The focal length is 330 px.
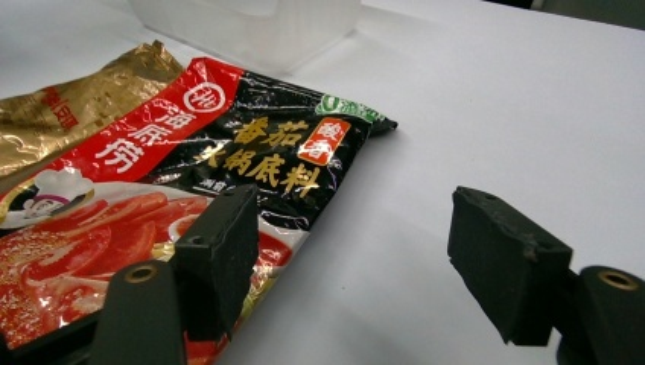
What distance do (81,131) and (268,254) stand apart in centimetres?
15.4

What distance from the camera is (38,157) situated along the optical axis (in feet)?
0.619

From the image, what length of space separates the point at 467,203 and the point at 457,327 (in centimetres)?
7.7

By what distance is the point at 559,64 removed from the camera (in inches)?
10.57

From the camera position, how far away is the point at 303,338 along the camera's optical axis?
0.139 metres

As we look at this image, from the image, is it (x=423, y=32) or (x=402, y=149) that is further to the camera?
(x=423, y=32)

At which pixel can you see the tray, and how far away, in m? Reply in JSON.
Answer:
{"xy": [251, 26], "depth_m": 0.239}

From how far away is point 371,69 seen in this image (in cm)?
27.7

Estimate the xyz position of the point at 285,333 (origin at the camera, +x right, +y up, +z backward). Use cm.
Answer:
(-1.6, -6.5, -14.0)

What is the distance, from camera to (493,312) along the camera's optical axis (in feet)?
0.254

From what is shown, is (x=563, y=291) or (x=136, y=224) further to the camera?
(x=136, y=224)

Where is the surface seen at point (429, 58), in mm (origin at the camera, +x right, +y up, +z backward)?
(93, 107, -285)

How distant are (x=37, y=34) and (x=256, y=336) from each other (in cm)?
42.4

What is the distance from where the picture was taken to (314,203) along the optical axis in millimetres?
154

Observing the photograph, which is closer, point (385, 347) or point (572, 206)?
point (385, 347)

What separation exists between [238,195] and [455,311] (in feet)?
0.356

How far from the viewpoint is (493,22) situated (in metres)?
0.324

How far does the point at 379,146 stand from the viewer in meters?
0.214

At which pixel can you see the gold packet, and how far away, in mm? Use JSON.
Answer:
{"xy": [84, 122], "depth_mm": 203}
